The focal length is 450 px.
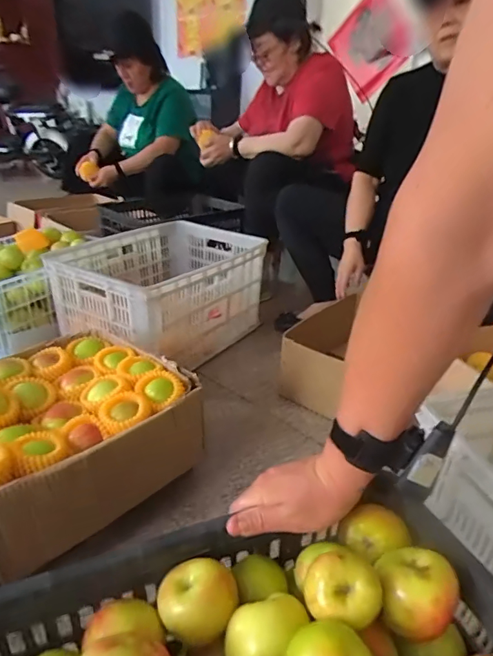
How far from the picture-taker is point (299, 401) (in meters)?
1.042

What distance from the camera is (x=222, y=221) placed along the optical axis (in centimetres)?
160.0

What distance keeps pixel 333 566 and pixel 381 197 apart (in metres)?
1.150

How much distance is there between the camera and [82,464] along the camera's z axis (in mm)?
613

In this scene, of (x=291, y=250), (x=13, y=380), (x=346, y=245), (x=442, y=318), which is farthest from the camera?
(x=291, y=250)

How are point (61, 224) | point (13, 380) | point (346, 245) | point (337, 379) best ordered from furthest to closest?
1. point (61, 224)
2. point (346, 245)
3. point (337, 379)
4. point (13, 380)

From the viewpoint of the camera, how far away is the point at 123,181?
6.658ft

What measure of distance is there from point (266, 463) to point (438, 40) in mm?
1015

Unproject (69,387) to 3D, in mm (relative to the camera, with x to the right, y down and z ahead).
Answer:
(-311, 106, 796)

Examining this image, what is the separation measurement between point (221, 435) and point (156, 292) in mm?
332

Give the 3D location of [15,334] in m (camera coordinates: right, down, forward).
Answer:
(-0.568, 0.018, 1.123)

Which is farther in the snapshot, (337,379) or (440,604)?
(337,379)

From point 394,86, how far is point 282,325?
720 mm

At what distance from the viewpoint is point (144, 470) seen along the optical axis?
0.689m

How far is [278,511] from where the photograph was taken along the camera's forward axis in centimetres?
40.0

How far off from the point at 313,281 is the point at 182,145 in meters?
0.911

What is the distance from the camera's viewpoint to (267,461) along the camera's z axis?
872mm

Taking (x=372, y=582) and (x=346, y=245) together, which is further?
(x=346, y=245)

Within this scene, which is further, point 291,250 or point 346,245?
point 291,250

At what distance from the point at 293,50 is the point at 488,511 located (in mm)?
1454

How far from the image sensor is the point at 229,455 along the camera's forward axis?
88.3 cm

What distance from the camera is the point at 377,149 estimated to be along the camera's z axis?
1.307 metres

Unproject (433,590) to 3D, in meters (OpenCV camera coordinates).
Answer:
(0.148, 0.208, 0.345)
